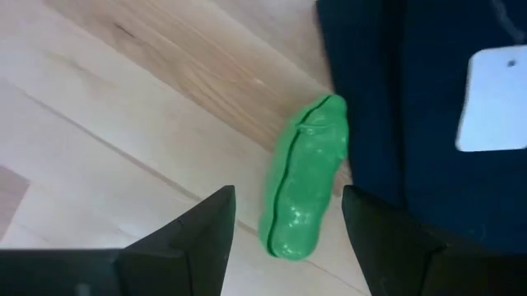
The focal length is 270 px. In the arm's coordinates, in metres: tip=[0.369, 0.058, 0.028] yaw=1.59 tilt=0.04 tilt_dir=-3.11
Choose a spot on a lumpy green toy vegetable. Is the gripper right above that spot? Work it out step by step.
Lumpy green toy vegetable: pixel (302, 178)
Going straight down, the gripper lands at: (288, 183)
Offset right in the picture ≈ 0.007 m
Offset up in the picture ≈ 0.002 m
Picture right, in the arm's axes = (cos(yaw), sin(yaw)) = (cos(1.59), sin(1.59)) = (-0.019, 1.000)
Picture up, in the arm's axes = (-sin(yaw), cos(yaw)) = (-1.000, -0.019)
Move = offset right · picture right + offset up · picture up = 0.007 · (-0.019, 1.000) + 0.002 · (-1.000, -0.019) = (-0.002, 0.007) m
Goal = tip + move = (0.369, 0.058) + (-0.002, 0.007) = (0.367, 0.065) m
Length of the move = √((-0.002)² + 0.007²) = 0.007 m
Lined up (within 0.02 m)? 0.007 < 0.02, so yes
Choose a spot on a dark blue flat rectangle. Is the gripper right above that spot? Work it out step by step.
Dark blue flat rectangle: pixel (428, 99)
Going straight down, the gripper lands at: (288, 183)
Offset right in the picture ≈ 0.070 m
Offset up in the picture ≈ 0.035 m
Picture right, in the arm's axes = (cos(yaw), sin(yaw)) = (cos(1.59), sin(1.59)) = (-0.019, 1.000)
Picture up, in the arm's axes = (-sin(yaw), cos(yaw)) = (-1.000, -0.019)
Move = offset right · picture right + offset up · picture up = 0.070 · (-0.019, 1.000) + 0.035 · (-1.000, -0.019) = (-0.036, 0.069) m
Goal = tip + move = (0.369, 0.058) + (-0.036, 0.069) = (0.333, 0.127) m
Length of the move = √((-0.036)² + 0.069²) = 0.078 m
Lined up (within 0.02 m)? 0.078 ≥ 0.02, so no
